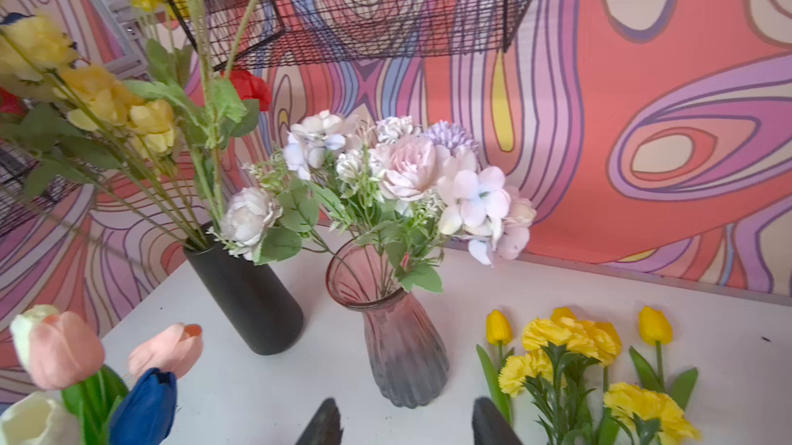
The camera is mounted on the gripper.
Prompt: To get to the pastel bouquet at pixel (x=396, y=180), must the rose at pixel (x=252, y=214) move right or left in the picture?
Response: right

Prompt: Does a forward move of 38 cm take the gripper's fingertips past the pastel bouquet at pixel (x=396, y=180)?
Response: yes

